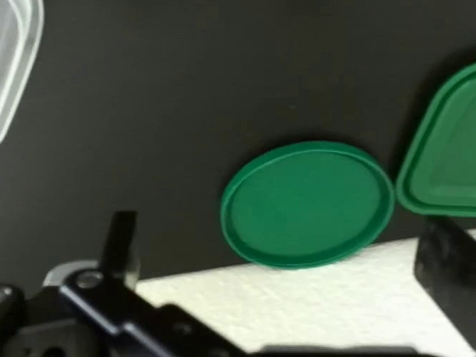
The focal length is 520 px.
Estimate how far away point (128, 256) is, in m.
0.13
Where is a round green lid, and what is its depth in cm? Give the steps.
Position in the image: (306, 205)
Endpoints: (221, 221), (391, 187)
Span in pixels = sqrt((391 - 221)^2 + (221 - 187)^2) = 173 px
Physical span: about 8.7 cm
Depth = focal length * physical span / span in pixels = 520 * 8.7 / 173 = 26.2 cm
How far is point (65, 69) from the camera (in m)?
0.22
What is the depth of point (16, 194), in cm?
26.5
